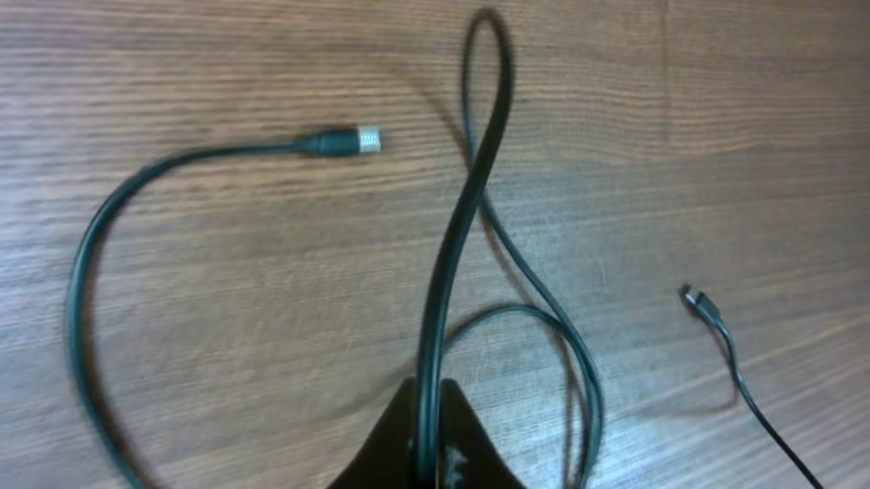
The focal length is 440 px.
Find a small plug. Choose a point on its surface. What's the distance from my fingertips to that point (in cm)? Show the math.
Where the fingertips would meet: pixel (431, 401), depth: about 9.5 cm
Small plug: pixel (333, 143), depth: about 16.1 cm
Forward = object depth - fingertip depth = 16.1 - 9.5 = 6.6 cm
Right of the fingertips: about -3.6 cm
Down from the fingertips: about -7.1 cm
Total distance = sqrt(forward^2 + right^2 + down^2) = sqrt(6.6^2 + (-3.6)^2 + (-7.1)^2) = 10.3 cm
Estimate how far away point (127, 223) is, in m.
0.139
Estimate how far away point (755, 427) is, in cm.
25.8
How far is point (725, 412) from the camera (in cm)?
24.8
